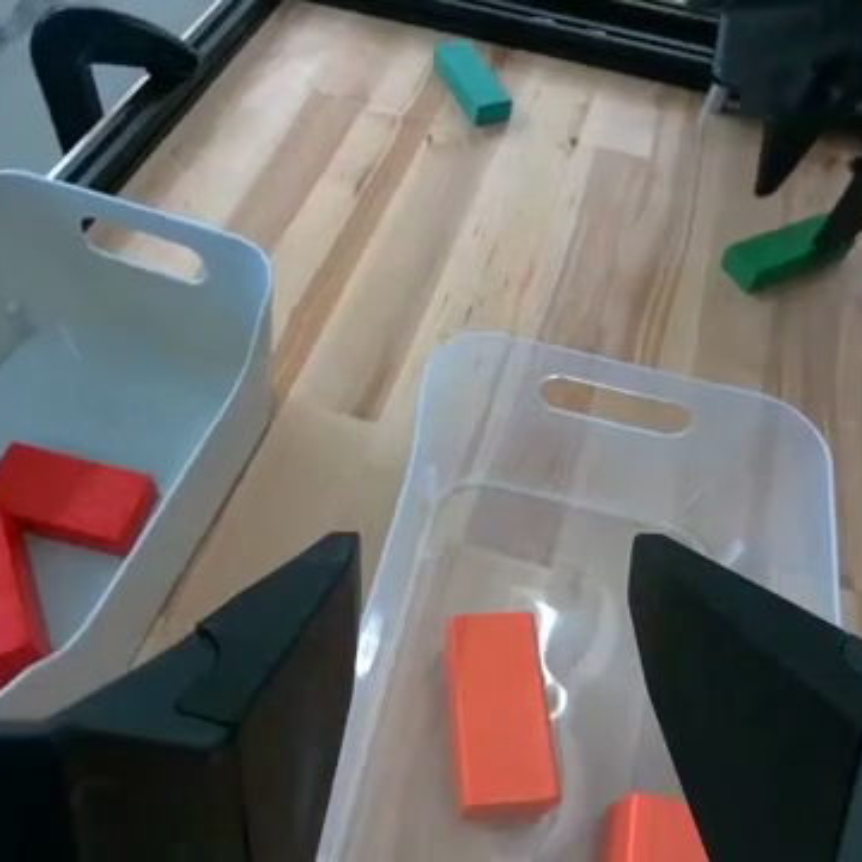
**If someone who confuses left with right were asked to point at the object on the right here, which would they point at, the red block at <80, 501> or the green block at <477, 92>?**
The red block.

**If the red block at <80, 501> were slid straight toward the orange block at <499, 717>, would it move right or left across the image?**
Right.

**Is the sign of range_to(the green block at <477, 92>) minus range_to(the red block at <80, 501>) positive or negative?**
Positive.

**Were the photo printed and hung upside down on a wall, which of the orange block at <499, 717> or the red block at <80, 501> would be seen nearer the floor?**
The red block.

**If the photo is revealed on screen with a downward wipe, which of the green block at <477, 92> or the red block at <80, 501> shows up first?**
The green block.

